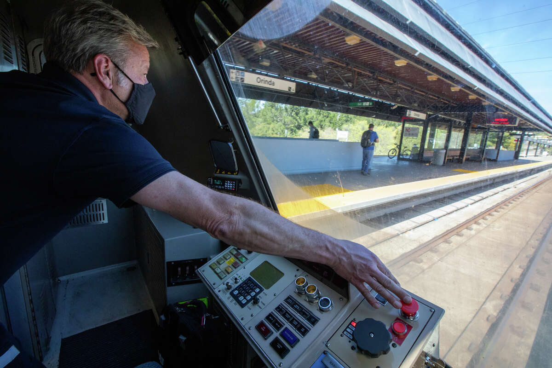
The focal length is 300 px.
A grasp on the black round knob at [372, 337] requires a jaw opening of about 7 centimeters.
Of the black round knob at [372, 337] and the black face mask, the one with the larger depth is the black face mask.
